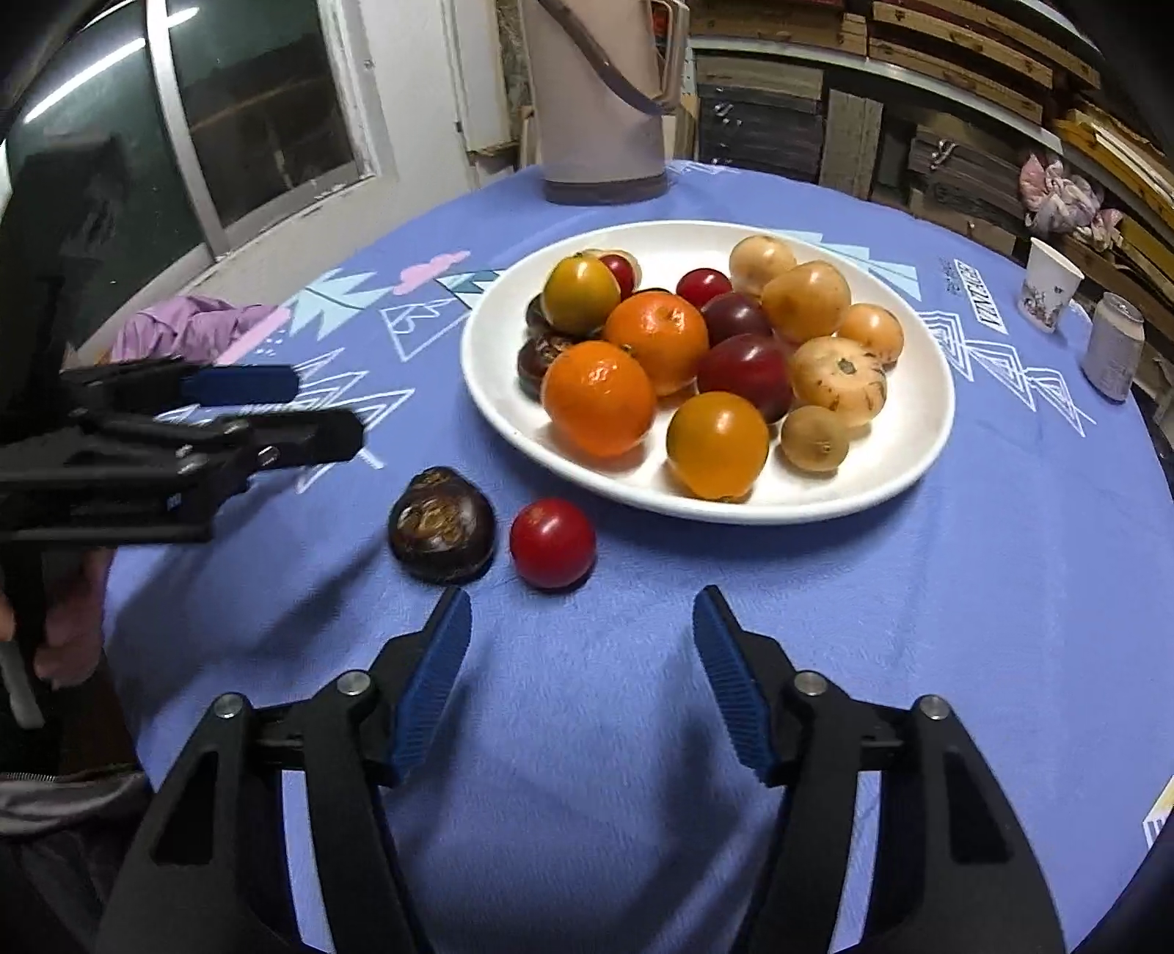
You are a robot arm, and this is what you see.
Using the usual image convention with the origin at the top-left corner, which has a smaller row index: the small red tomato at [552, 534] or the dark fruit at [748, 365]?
the dark fruit
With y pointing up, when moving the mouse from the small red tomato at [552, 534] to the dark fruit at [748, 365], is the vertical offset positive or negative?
positive
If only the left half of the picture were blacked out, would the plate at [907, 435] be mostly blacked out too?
no
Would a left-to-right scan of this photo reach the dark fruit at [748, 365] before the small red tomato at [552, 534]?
no
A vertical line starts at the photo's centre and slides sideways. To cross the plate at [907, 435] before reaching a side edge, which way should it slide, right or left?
right
